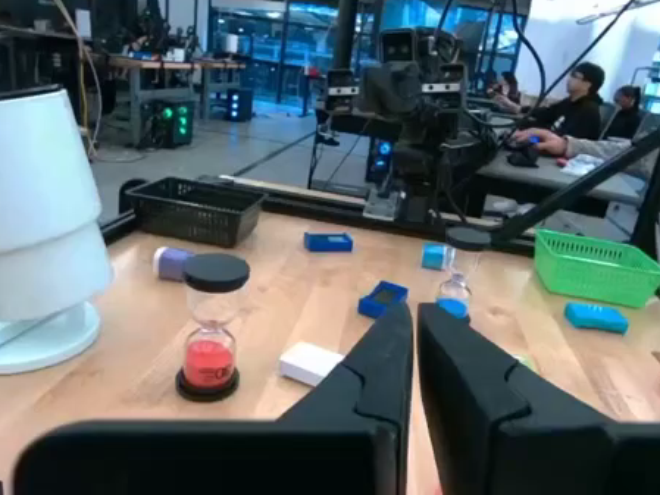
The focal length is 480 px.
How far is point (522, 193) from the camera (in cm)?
106.7
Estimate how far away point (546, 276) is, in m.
0.627
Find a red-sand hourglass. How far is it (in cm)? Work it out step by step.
Location: (213, 272)
Endpoints: (208, 399), (217, 254)
Span in pixels = √((217 - 208)² + (399 - 254)²) = 145 px
Actual span ≈ 10.5 cm
Depth = focal length × actual span / span in pixels = 480 × 10.5 / 145 = 34.8 cm
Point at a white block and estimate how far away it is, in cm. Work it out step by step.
Location: (309, 362)
Endpoints: (302, 382), (315, 346)
Span in pixels = √((315 - 302)² + (382 - 346)²) = 38 px
Actual span ≈ 3.1 cm
Depth = focal length × actual span / span in pixels = 480 × 3.1 / 38 = 39.2 cm
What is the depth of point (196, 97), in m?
3.803
